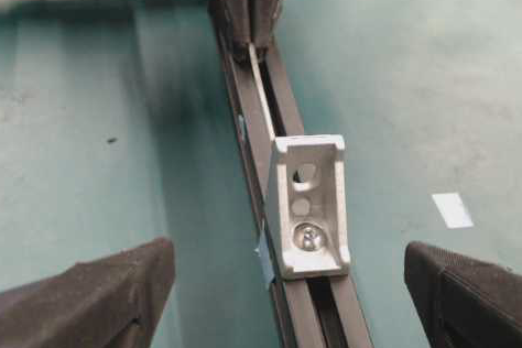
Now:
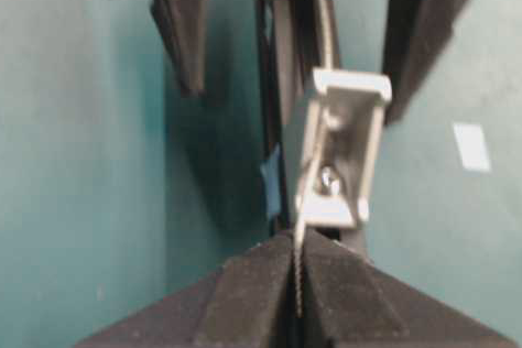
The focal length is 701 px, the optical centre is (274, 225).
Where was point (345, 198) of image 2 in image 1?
[328, 249]
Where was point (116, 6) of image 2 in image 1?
[117, 147]
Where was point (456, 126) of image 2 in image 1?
[434, 195]
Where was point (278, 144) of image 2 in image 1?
[263, 219]
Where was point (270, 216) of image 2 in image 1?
[268, 285]
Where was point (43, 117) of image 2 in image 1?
[61, 244]
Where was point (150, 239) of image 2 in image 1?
[166, 330]
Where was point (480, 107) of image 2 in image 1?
[454, 176]
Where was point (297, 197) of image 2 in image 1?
[284, 253]
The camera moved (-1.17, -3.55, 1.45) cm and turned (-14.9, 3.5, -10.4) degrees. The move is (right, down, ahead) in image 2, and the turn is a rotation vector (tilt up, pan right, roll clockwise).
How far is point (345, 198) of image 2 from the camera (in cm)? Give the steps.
Same point in image 1: (328, 249)
Lens distortion: small
With the camera's turn undone = (328, 249) rotated by (14.9, -3.5, 10.4) degrees = (297, 71)
Shift in y = 71 - 198 = -127 px
Pixels from centre = 71 - 225 = -154 px
Depth = (focal length · move down - pixels from centre · move ahead) / shift = (701 · (-3.55) - (-154) · 1.45) / (-127) = (-2488.55 - (-223.3)) / (-127) = -2265.25 / (-127) = 17.8 cm
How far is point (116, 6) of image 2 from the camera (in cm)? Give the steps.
Same point in image 1: (117, 147)
Lens distortion: small
With the camera's turn undone = (117, 147) rotated by (14.9, -3.5, 10.4) degrees = (94, -84)
Shift in y = -84 - 6 = -90 px
Pixels from centre = -84 - 225 = -309 px
Depth = (focal length · move down - pixels from centre · move ahead) / shift = (701 · (-3.55) - (-309) · 1.45) / (-90) = (-2488.55 - (-448.05)) / (-90) = -2040.5 / (-90) = 22.7 cm
